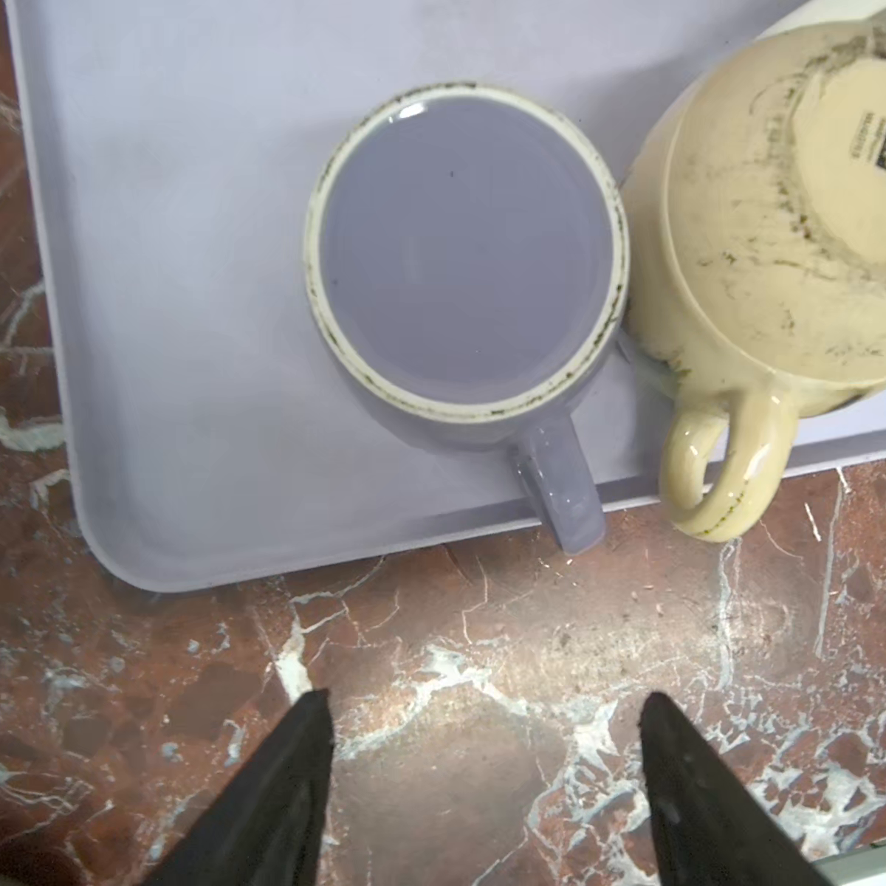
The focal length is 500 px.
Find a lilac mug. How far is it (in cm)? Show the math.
Location: (466, 223)
Endpoints: (308, 299), (616, 327)
Apparent size = sqrt((616 - 308)**2 + (327 - 299)**2) = 309 px
Physical size ~ 6.9 cm
Distance from the camera = focal length * physical size / apparent size = 500 * 6.9 / 309 = 11.2 cm
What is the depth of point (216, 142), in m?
0.197
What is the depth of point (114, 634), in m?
0.193
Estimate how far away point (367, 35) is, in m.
0.201
